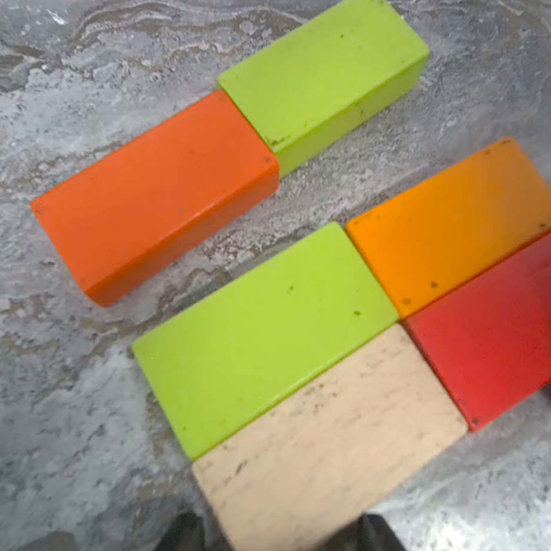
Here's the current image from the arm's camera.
Let me check the distance from the red block near [500, 338] to the orange block near [135, 211]. Tell me briefly.
Answer:
I get 0.092 m.
Give an estimate of the distance between the plain wood block near [349, 437] and the lime green block near [321, 81]. Tell me briefly.
Answer:
Looks like 0.088 m.
Sanity check: how long is the plain wood block near [349, 437] really? Tell me briefly.
Answer:
That's around 0.057 m.
